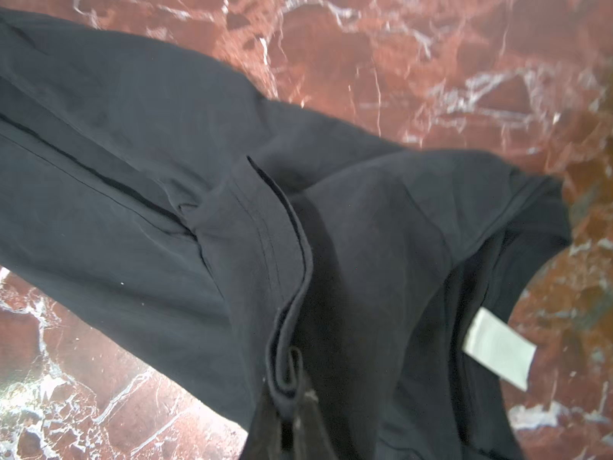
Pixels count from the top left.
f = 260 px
From the lens, point column 159, row 15 is about 275 mm away.
In camera coordinates, point column 94, row 131 has a depth of 235 mm.
For point column 499, row 399 versus point column 270, row 357, the deeper object is point column 499, row 399.
Point column 218, row 374 has a depth from the camera of 195 mm.
Point column 82, row 374 appears at a camera distance of 205 mm.
